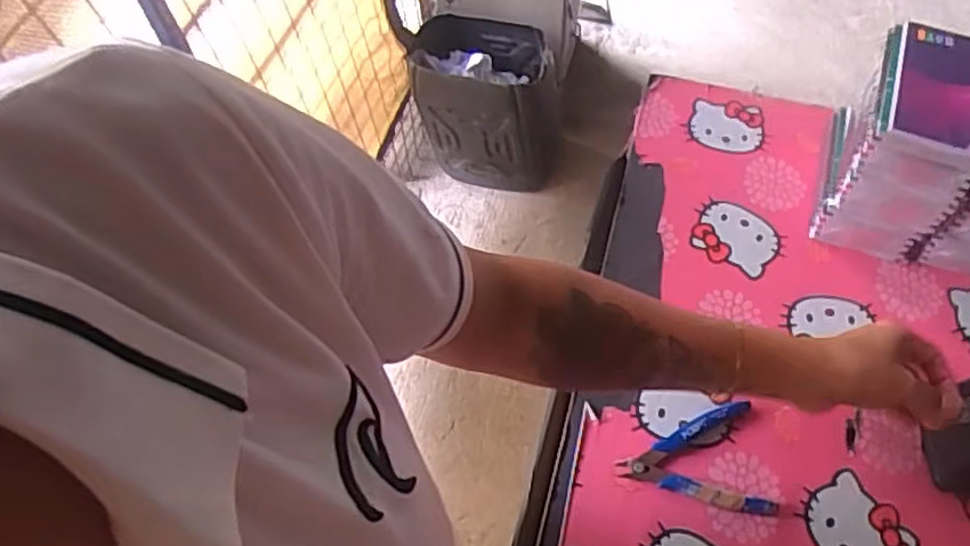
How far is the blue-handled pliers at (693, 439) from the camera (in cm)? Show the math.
Edge pixels: (617, 465), (780, 512)
Actual size across the view ≈ 13.3 cm
Apparent size = √((780 − 617)² + (512 − 465)²) = 170 px
Focal length ≈ 720 px
Depth = focal length × actual size / apparent size = 720 × 13.3 / 170 = 56.3 cm
